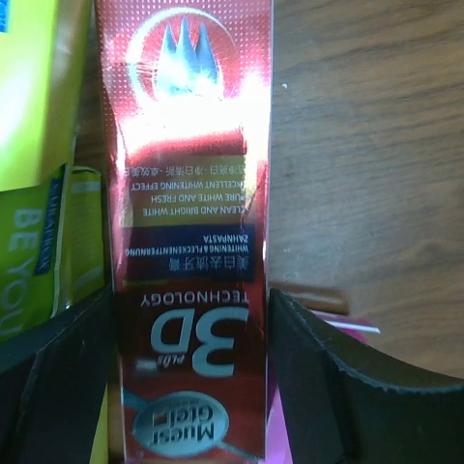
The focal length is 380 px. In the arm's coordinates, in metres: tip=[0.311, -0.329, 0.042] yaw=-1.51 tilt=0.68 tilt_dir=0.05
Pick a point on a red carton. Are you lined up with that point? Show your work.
Red carton: pixel (187, 65)
Going straight down, the gripper lands at: (193, 297)
Offset right in the image ≈ -0.001 m
Offset up in the image ≈ 0.081 m
Image right, in the arm's axes = (cos(yaw), sin(yaw)) = (cos(-1.51), sin(-1.51)) = (0.061, -0.998)
Image up, in the arm's axes = (-sin(yaw), cos(yaw)) = (0.998, 0.061)
Move = offset right × image right + offset up × image up = -0.001 × (0.061, -0.998) + 0.081 × (0.998, 0.061) = (0.081, 0.006) m
New position = tip + move = (0.311, -0.329) + (0.081, 0.006) = (0.392, -0.323) m
Length of the move = √(0.081² + 0.006²) = 0.081 m
Lined up (within 0.02 m)? 0.081 ≥ 0.02, so no
